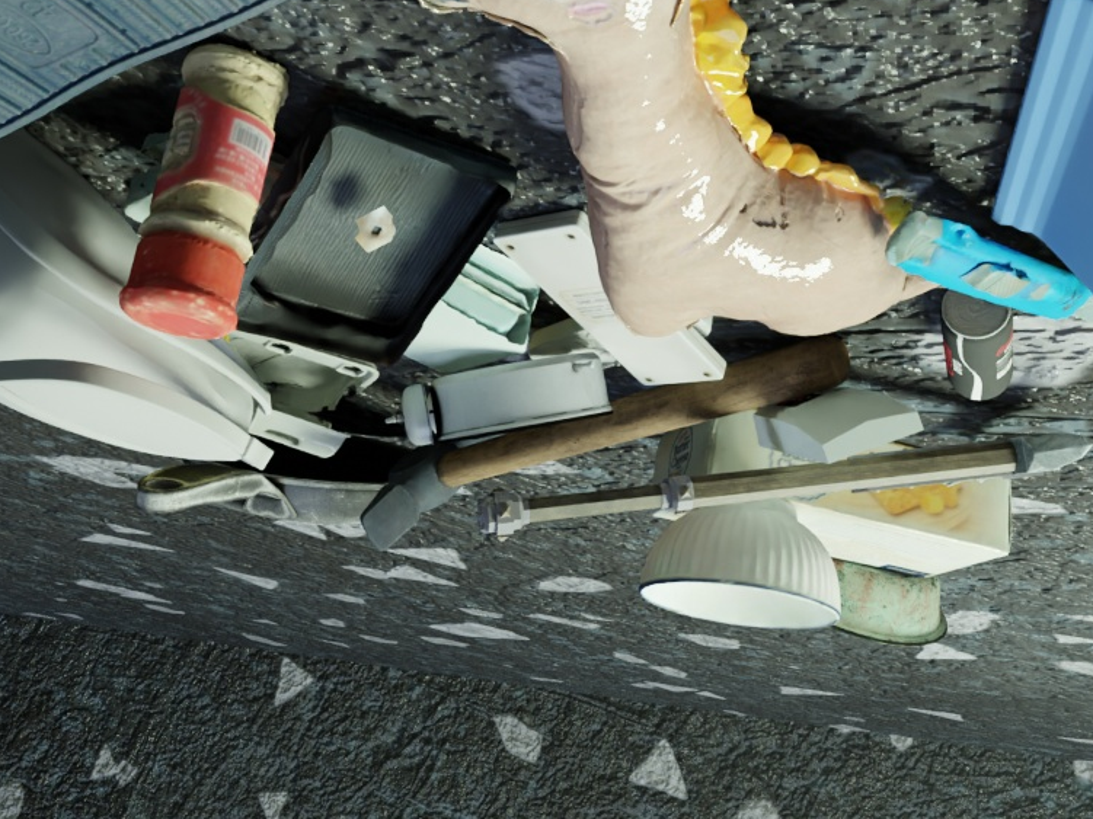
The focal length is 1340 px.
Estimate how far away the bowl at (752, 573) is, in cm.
78.9
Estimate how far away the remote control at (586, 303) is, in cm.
64.7
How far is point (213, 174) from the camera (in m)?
0.48
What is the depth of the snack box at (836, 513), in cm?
86.0
